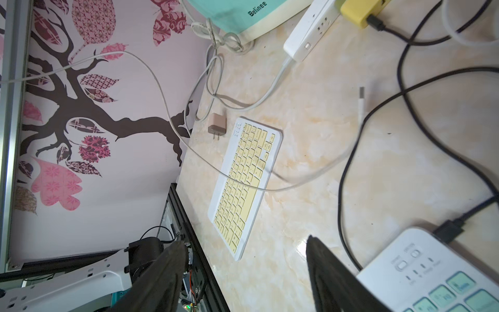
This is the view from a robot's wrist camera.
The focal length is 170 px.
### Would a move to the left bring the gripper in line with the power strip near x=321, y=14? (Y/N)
N

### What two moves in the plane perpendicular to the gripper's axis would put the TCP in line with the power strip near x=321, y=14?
To center the power strip near x=321, y=14 on the tool axis, the gripper moves 4.1 in to the right and 5.3 in up.

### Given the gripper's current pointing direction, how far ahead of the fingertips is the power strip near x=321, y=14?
Projected onto the approach axis, the distance from the fingertips to the power strip near x=321, y=14 comes to 8.9 in.

